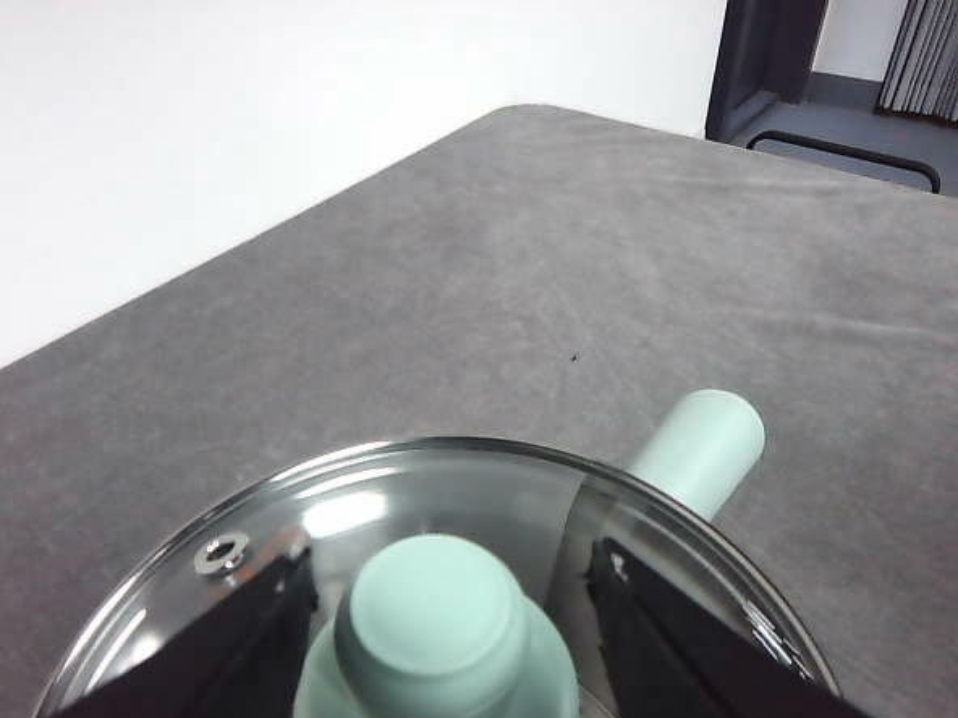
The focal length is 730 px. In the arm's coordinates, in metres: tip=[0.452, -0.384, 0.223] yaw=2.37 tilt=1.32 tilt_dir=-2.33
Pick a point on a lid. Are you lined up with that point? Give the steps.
Lid: at (531, 502)
Where the gripper would land, going straight down: (458, 565)
Offset right in the picture ≈ 0.018 m
Offset up in the picture ≈ 0.059 m
Picture right, in the arm's axes = (cos(yaw), sin(yaw)) = (cos(2.37), sin(2.37)) = (-0.717, 0.697)
Picture up, in the arm's axes = (-sin(yaw), cos(yaw)) = (-0.697, -0.717)
Move = offset right · picture right + offset up · picture up = 0.018 · (-0.717, 0.697) + 0.059 · (-0.697, -0.717) = (-0.054, -0.030) m
Goal = tip + move = (0.452, -0.384) + (-0.054, -0.030) = (0.398, -0.414) m
Length of the move = √((-0.054)² + (-0.030)²) = 0.062 m
Lined up (within 0.02 m)? 0.062 ≥ 0.02, so no
